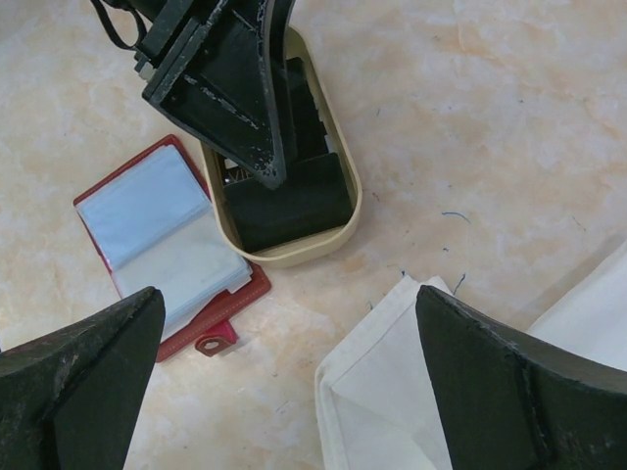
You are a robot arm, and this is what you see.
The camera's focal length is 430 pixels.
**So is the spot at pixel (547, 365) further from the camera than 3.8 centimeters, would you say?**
Yes

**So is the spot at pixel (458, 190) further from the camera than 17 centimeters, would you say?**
Yes

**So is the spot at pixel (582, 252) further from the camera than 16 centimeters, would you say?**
Yes

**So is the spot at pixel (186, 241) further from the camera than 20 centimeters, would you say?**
Yes

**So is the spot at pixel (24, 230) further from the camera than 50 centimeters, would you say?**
No

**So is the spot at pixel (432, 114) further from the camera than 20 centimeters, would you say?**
Yes

